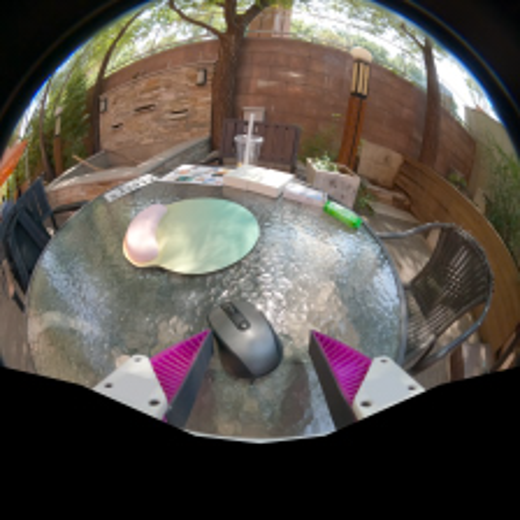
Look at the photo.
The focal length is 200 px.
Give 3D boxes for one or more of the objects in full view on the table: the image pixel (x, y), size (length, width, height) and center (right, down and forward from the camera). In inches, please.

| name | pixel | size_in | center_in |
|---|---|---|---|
| gray computer mouse | [247, 342] | [3.1, 2.2, 1.3] | [-0.6, 3.2, 7.5] |

